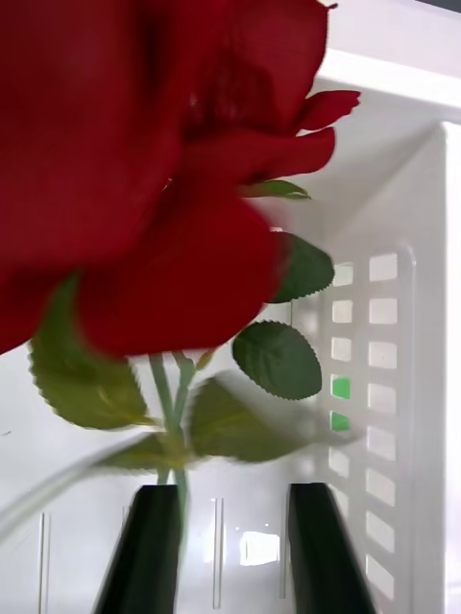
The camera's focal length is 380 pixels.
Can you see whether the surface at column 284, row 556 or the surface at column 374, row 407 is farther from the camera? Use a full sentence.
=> Out of the surface at column 284, row 556 and the surface at column 374, row 407, the one further from the camera is the surface at column 284, row 556.
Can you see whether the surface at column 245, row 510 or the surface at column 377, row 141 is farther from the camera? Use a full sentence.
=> Out of the surface at column 245, row 510 and the surface at column 377, row 141, the one further from the camera is the surface at column 245, row 510.
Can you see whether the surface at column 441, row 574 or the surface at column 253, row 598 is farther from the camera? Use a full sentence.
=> Out of the surface at column 441, row 574 and the surface at column 253, row 598, the one further from the camera is the surface at column 253, row 598.
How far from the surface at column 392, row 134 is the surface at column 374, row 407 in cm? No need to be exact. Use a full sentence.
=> The 3D distance between the surface at column 374, row 407 and the surface at column 392, row 134 comes to 15 centimeters.
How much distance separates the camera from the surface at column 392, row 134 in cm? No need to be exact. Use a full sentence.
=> In this image, the depth of the surface at column 392, row 134 is roughly 19 centimeters.
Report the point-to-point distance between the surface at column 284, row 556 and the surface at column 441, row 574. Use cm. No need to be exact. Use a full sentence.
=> Measured in 3D, the distance from the surface at column 284, row 556 to the surface at column 441, row 574 is 12 centimeters.
